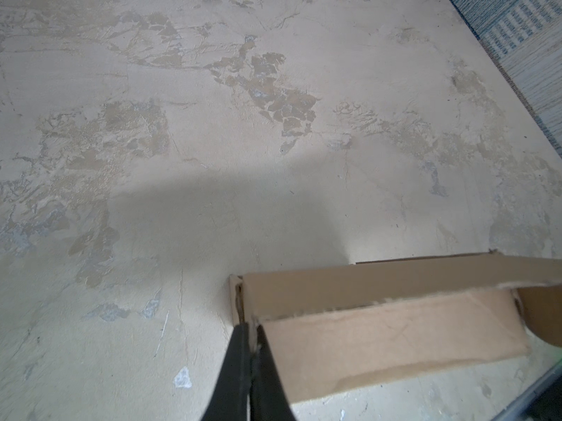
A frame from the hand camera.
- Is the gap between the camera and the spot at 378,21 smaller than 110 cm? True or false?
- true
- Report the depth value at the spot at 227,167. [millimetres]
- 296 mm
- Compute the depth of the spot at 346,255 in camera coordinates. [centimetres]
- 31.6 cm
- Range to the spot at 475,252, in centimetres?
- 38.6 cm
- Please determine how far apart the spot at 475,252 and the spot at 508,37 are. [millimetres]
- 480 mm
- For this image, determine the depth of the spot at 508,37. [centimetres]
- 56.5 cm
